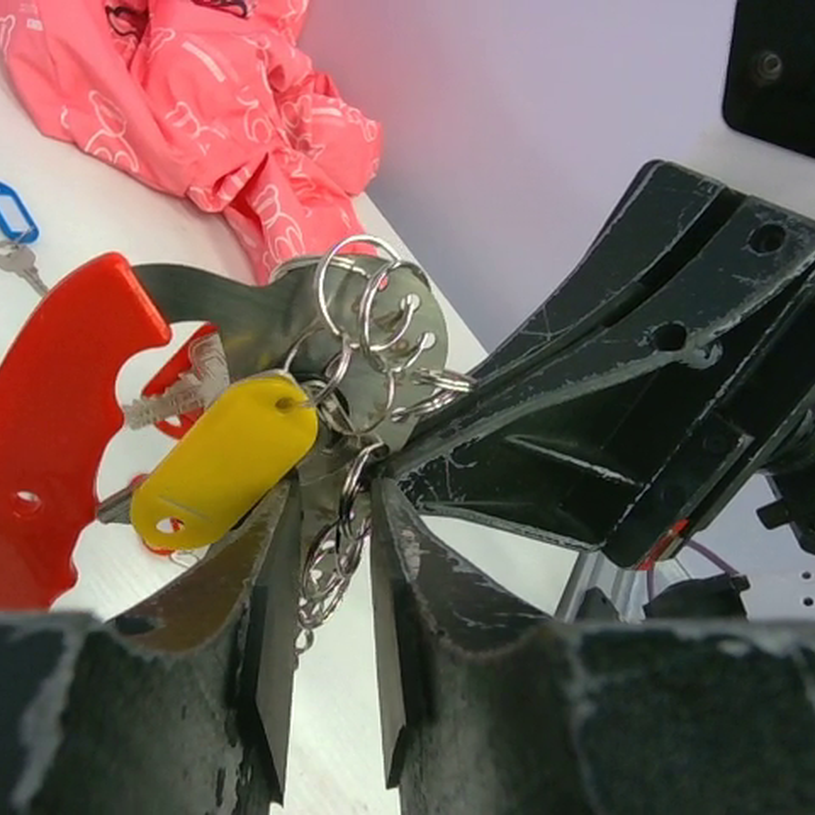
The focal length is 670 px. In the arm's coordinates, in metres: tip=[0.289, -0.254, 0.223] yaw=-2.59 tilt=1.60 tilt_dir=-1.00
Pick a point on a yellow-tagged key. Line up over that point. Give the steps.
Yellow-tagged key: at (258, 428)
Spot straight below the gripper: (332, 491)
Offset right in the picture ≈ -0.027 m
Offset up in the picture ≈ -0.002 m
Picture right, in the arm's axes = (cos(yaw), sin(yaw)) = (cos(-2.59), sin(-2.59)) = (-0.852, -0.524)
Picture up, in the arm's axes = (-sin(yaw), cos(yaw)) = (0.524, -0.852)
Move = offset right × picture right + offset up × picture up = -0.027 × (-0.852, -0.524) + (-0.002) × (0.524, -0.852) = (0.022, 0.016) m
Goal = tip + move = (0.289, -0.254) + (0.022, 0.016) = (0.311, -0.238) m
Distance to move = √(0.022² + 0.016²) = 0.027 m
Lined up before the move (within 0.02 m)? 0.027 ≥ 0.02, so no
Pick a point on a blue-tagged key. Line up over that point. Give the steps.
Blue-tagged key: at (11, 213)
Spot straight below the gripper: (332, 491)
Offset right in the picture ≈ -0.098 m
Offset up in the picture ≈ 0.275 m
Picture right, in the arm's axes = (cos(yaw), sin(yaw)) = (cos(-2.59), sin(-2.59)) = (-0.852, -0.524)
Picture up, in the arm's axes = (-sin(yaw), cos(yaw)) = (0.524, -0.852)
Move = offset right × picture right + offset up × picture up = -0.098 × (-0.852, -0.524) + 0.275 × (0.524, -0.852) = (0.228, -0.183) m
Goal = tip + move = (0.289, -0.254) + (0.228, -0.183) = (0.517, -0.437) m
Distance to move = √(0.228² + (-0.183)²) = 0.292 m
Lined up before the move (within 0.02 m)? 0.292 ≥ 0.02, so no
